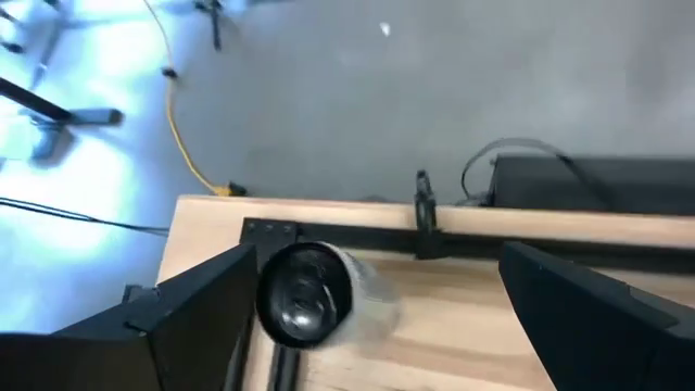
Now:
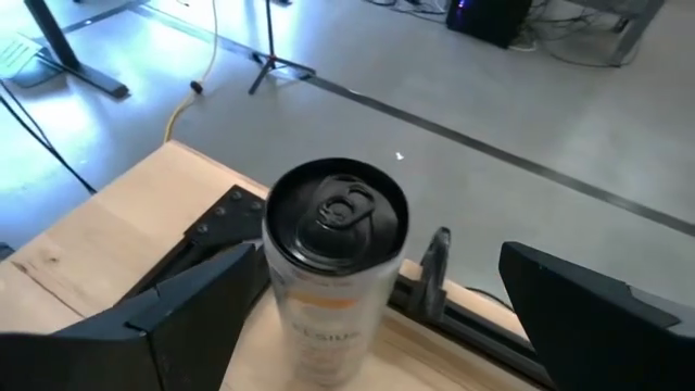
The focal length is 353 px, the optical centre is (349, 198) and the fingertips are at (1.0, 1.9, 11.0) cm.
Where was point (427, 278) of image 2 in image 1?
[422, 225]
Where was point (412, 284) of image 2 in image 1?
[412, 233]
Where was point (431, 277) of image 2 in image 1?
[425, 223]
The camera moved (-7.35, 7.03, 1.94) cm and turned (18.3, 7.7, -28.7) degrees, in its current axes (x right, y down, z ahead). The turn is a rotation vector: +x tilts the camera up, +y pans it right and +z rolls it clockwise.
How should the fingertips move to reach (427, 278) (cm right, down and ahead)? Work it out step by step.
In image 1: (422, 225)
Lens distortion: small
With the camera's turn undone = (422, 225) rotated by (-18.3, -7.7, 28.7) degrees = (327, 363)
Shift in x = 327 - 427 = -100 px
Pixels from centre = 327 - 349 = -22 px
Depth = (focal length * move right - pixels from centre * move ahead) / shift = (353 * (-7.35) - (-22) * 1.94) / (-100) = (-2594.55 - (-42.68)) / (-100) = -2551.87 / (-100) = 25.5 cm
Right of the camera = (x - centre x) * depth / focal length = (427 - 349) * 25.5 / 353 = 5.6 cm
Down from the camera = (y - centre y) * depth / focal length = (278 - 198) * 25.5 / 353 = 5.8 cm
Offset = (right, down, depth) - fingertips = (5.6, 5.8, 25.5) - (1.0, 1.9, 11.0) = (4.6, 3.9, 14.5) cm
Would closing now pinch that exact spot? no
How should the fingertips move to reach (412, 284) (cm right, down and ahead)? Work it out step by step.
In image 1: (412, 233)
Lens distortion: small
With the camera's turn undone = (412, 233) rotated by (-18.3, -7.7, 28.7) degrees = (313, 366)
Shift in x = 313 - 412 = -99 px
Pixels from centre = 313 - 349 = -36 px
Depth = (focal length * move right - pixels from centre * move ahead) / shift = (353 * (-7.35) - (-36) * 1.94) / (-99) = (-2594.55 - (-69.84)) / (-99) = -2524.71 / (-99) = 25.5 cm
Right of the camera = (x - centre x) * depth / focal length = (412 - 349) * 25.5 / 353 = 4.6 cm
Down from the camera = (y - centre y) * depth / focal length = (284 - 198) * 25.5 / 353 = 6.2 cm
Offset = (right, down, depth) - fingertips = (4.6, 6.2, 25.5) - (1.0, 1.9, 11.0) = (3.6, 4.3, 14.5) cm
Would closing now pinch that exact spot? no
